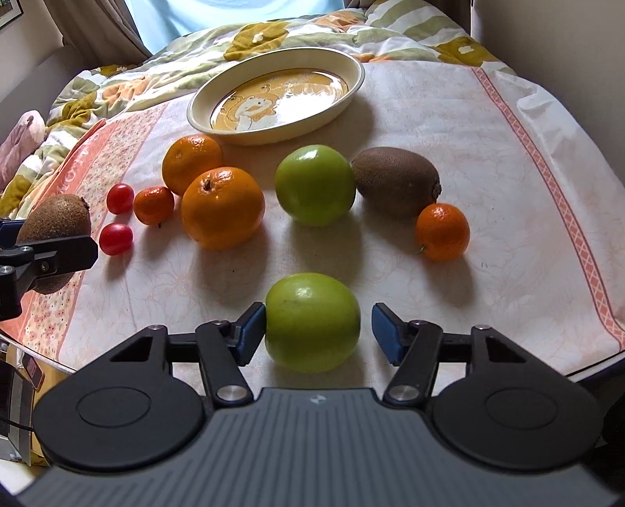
| the green apple est. width | 4.1 cm |
| the green apple distance from lens | 11.5 cm |
